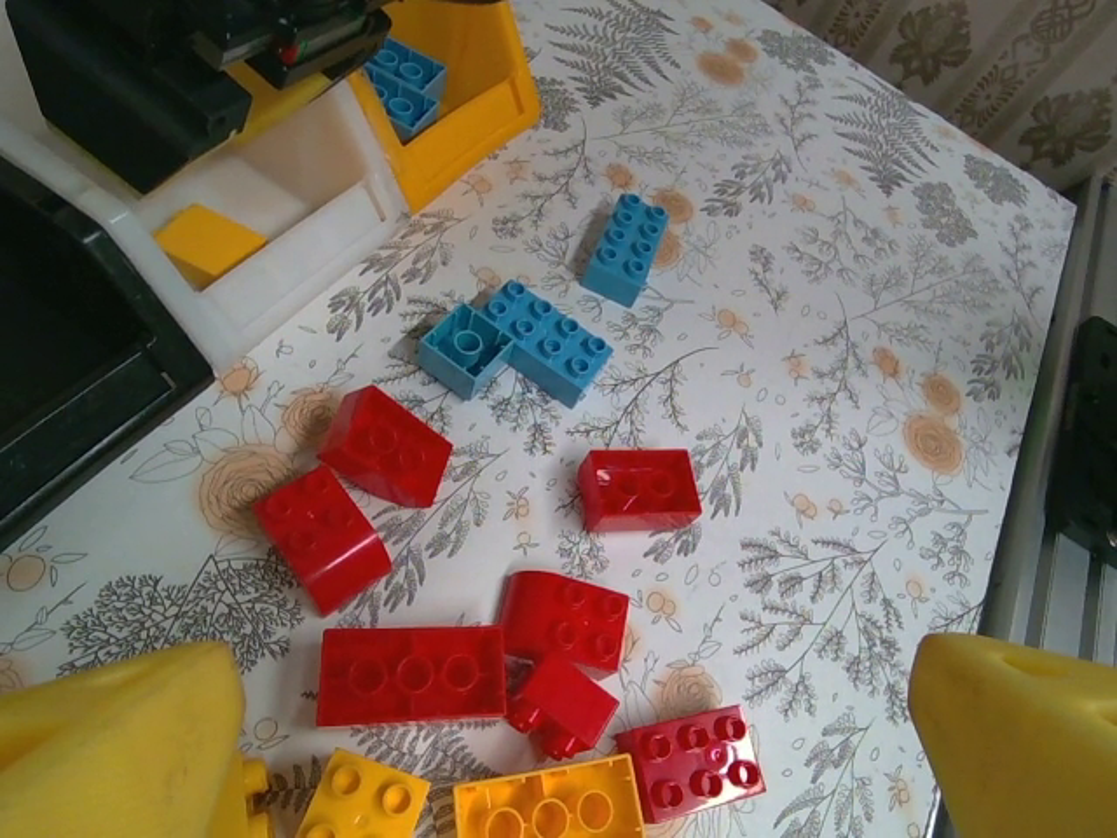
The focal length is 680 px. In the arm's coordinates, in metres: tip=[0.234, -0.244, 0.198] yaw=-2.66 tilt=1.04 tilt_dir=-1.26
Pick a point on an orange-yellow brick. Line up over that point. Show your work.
Orange-yellow brick: pixel (547, 807)
Going straight down, the gripper lands at: (445, 778)
Gap right in the image ≈ 0.033 m
Gap up in the image ≈ -0.010 m
Image right, in the arm's axes = (cos(yaw), sin(yaw)) = (cos(-2.66), sin(-2.66)) = (-0.886, -0.463)
Image up, in the arm's axes = (-sin(yaw), cos(yaw)) = (0.463, -0.886)
Move = gap right * image right + gap up * image up = 0.033 * (-0.886, -0.463) + (-0.010) * (0.463, -0.886) = (-0.034, -0.006) m
Goal = tip + move = (0.234, -0.244) + (-0.034, -0.006) = (0.200, -0.250) m
Length of the move = sqrt((-0.034)^2 + (-0.006)^2) = 0.035 m
Lined up to begin with (within 0.02 m)? 0.035 >= 0.02, so no
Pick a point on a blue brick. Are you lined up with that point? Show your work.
Blue brick: pixel (407, 77)
Going straight down, the gripper lands at: (445, 778)
Gap right in the image ≈ -0.055 m
Gap up in the image ≈ 0.347 m
Image right, in the arm's axes = (cos(yaw), sin(yaw)) = (cos(-2.66), sin(-2.66)) = (-0.886, -0.463)
Image up, in the arm's axes = (-sin(yaw), cos(yaw)) = (0.463, -0.886)
Move = gap right * image right + gap up * image up = -0.055 * (-0.886, -0.463) + 0.347 * (0.463, -0.886) = (0.209, -0.282) m
Goal = tip + move = (0.234, -0.244) + (0.209, -0.282) = (0.443, -0.526) m
Length of the move = sqrt(0.209^2 + (-0.282)^2) = 0.351 m
Lined up (within 0.02 m)? 0.351 >= 0.02, so no
